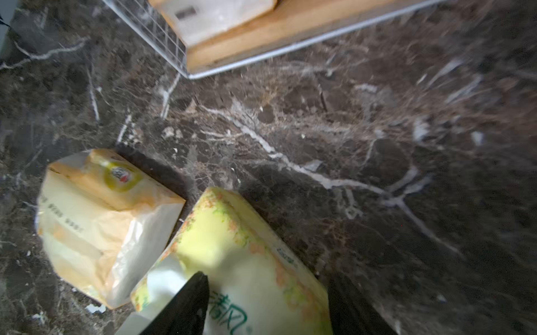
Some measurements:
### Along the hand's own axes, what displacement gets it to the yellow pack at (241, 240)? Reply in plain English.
The arm brings its fingertips to the yellow pack at (241, 240) by translating the gripper 0.6 inches left, 0.4 inches up and 0.6 inches forward.

